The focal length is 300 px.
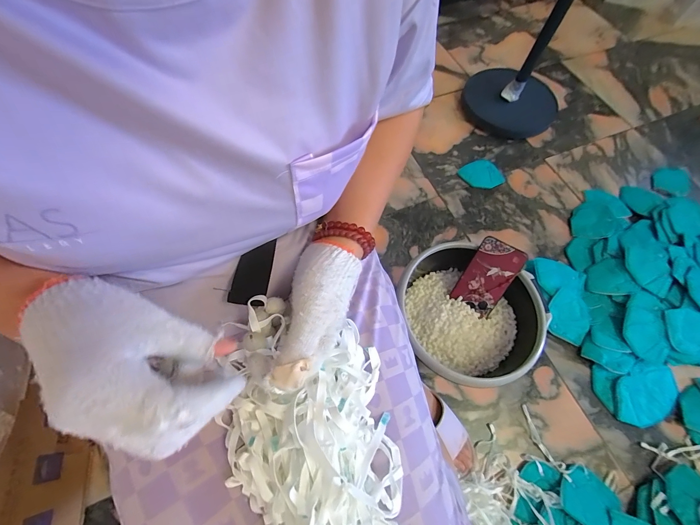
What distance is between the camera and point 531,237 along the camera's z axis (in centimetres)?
88.5

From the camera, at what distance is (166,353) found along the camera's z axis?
198mm

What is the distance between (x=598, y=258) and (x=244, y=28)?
1.00 m

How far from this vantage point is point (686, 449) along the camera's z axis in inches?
25.71

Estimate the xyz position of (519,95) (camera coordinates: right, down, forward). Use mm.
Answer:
(584, -573, 1048)

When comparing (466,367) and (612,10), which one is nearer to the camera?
(466,367)

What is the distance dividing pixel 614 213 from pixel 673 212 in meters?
0.20

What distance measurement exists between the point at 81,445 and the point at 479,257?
84.3 cm

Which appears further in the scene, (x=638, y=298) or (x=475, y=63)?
(x=475, y=63)

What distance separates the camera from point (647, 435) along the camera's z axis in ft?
2.20

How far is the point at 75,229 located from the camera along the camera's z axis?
0.17 metres

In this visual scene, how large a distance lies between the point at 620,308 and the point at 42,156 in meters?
1.03

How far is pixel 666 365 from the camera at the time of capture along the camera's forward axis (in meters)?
0.72

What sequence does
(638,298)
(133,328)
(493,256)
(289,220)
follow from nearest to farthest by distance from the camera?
(133,328) → (289,220) → (493,256) → (638,298)

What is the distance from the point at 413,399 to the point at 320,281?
16.5 centimetres

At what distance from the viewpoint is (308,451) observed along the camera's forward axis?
23.4cm

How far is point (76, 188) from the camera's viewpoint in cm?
15.9

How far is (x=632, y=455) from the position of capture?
0.66 metres

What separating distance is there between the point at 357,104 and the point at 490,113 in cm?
108.6

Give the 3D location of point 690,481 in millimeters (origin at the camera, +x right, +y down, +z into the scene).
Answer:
(686, 441, 615)

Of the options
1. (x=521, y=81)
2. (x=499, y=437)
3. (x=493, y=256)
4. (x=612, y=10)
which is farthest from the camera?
(x=612, y=10)

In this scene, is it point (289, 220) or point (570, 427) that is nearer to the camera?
point (289, 220)

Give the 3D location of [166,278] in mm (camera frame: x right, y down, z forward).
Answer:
(-160, 14, 267)
